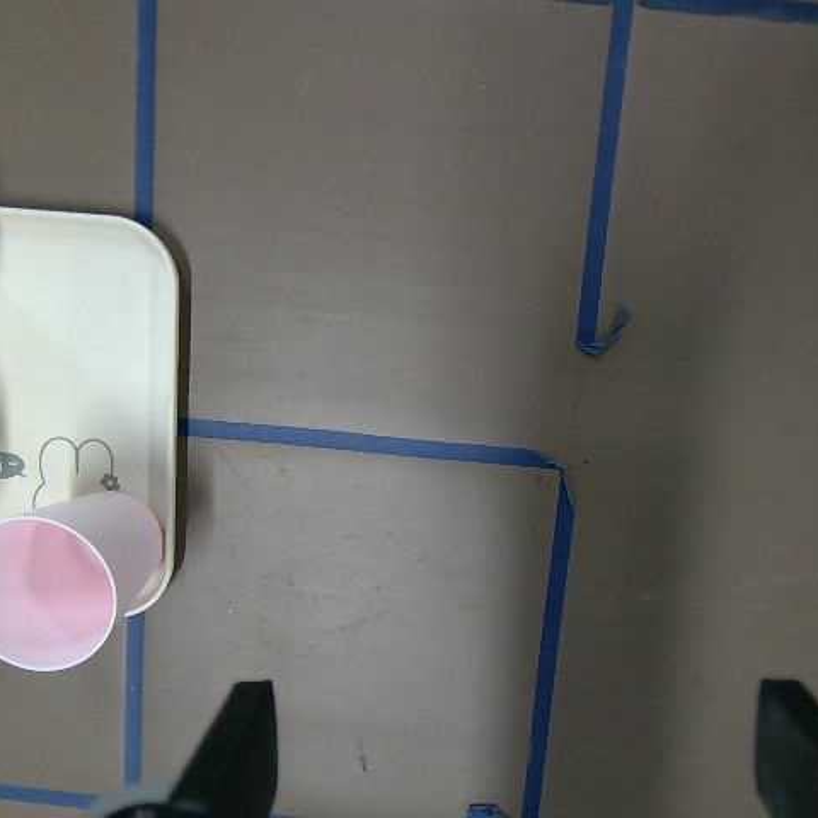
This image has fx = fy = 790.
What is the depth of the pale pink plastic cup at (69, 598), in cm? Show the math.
Real size ≈ 7.6 cm
Edges: (41, 508), (87, 656)
Size in pixels = √((87 - 41)² + (656 - 508)²) = 155 px
Depth = focal length · real size / size in pixels = 790 · 7.6 / 155 = 38.7 cm
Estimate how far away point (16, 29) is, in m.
0.406
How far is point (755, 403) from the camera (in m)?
0.426
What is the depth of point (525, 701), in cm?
46.0
